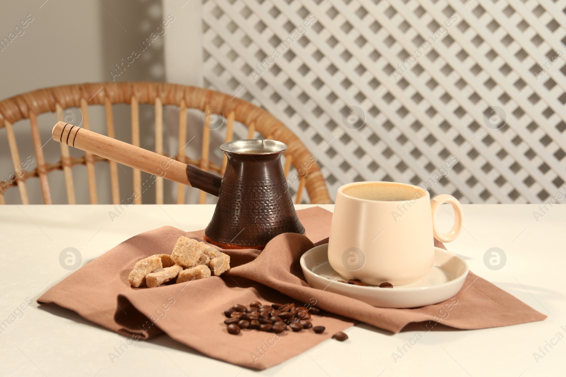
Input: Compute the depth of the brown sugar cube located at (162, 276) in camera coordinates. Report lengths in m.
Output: 0.678 metres
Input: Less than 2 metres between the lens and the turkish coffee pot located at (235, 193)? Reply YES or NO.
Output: YES
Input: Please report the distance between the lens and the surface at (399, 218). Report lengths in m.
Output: 0.649 metres
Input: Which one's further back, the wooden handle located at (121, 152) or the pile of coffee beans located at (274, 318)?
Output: the wooden handle
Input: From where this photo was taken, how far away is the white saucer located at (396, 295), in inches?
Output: 24.9 inches
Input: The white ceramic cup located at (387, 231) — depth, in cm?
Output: 64.9 centimetres
